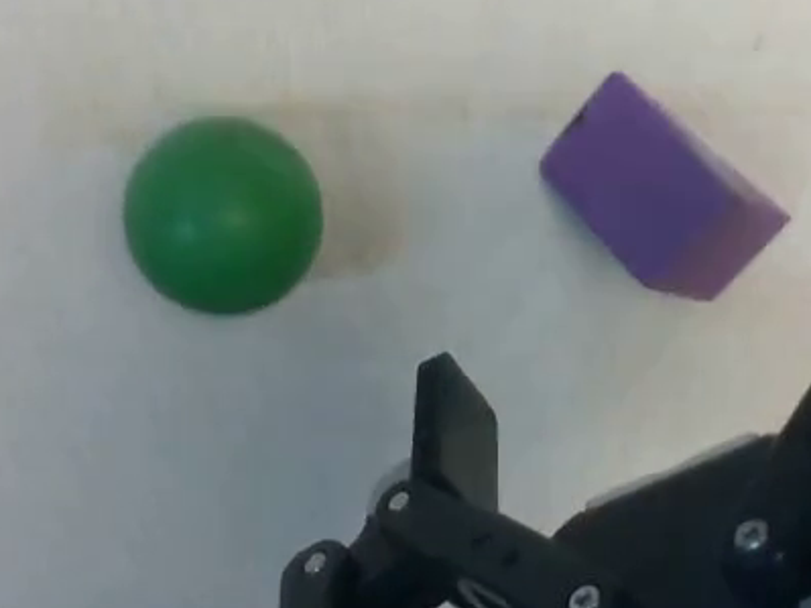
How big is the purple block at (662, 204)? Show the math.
Physical size ≈ 5.5 cm
Endpoints: (569, 125), (741, 271)
Size in the image = √((741 − 569)² + (271 − 125)²) = 226 px
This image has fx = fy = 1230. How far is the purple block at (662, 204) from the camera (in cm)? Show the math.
Depth = focal length × physical size ÷ size in the image = 1230 × 5.5 ÷ 226 = 29.9 cm
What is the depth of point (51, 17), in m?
0.28
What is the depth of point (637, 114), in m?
0.28
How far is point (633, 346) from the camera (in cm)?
32.4
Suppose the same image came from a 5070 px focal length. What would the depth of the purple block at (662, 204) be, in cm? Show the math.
Depth = focal length × physical size ÷ size in the image = 5070 × 5.5 ÷ 226 = 123.4 cm
